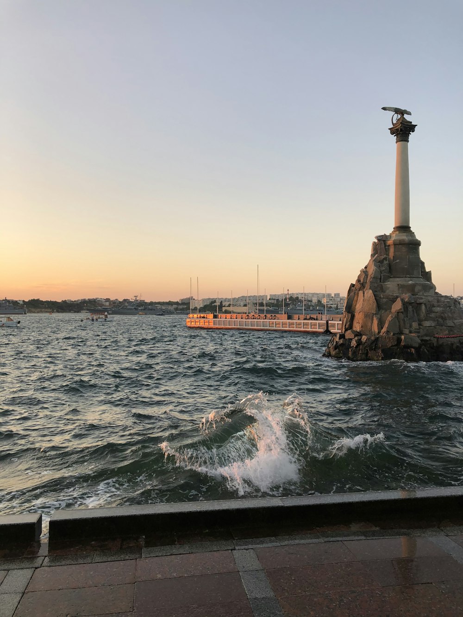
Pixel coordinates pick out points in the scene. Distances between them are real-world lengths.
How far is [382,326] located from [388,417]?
864 inches

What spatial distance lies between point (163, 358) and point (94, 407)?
55.6 ft

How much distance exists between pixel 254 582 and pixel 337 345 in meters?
33.3

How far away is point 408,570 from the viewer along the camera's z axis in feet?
12.1

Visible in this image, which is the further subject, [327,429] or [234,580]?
[327,429]

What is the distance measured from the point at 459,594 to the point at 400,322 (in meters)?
32.3

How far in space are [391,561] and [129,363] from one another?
26096 mm

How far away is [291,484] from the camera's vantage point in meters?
7.04

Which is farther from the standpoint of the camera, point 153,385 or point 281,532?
point 153,385

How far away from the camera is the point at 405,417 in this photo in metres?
13.3

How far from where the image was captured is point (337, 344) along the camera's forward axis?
35.8m

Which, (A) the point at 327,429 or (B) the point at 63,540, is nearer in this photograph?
(B) the point at 63,540

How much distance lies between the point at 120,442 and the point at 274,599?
7382 mm

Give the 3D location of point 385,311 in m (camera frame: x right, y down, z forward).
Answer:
(12.23, 0.26, 34.66)

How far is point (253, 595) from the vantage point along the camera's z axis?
133 inches

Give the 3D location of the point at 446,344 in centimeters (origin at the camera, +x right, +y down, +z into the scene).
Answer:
(1578, 262, 3209)

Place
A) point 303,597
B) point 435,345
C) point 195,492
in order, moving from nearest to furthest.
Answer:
point 303,597 < point 195,492 < point 435,345

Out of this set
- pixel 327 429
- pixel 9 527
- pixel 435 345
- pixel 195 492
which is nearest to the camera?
pixel 9 527

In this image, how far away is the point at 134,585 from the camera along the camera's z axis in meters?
3.51

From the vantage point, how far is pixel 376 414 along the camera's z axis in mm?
13797

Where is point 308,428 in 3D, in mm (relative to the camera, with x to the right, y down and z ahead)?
(1655, 2575, 9391)

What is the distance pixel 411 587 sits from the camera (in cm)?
347

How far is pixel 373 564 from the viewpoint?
3801 millimetres
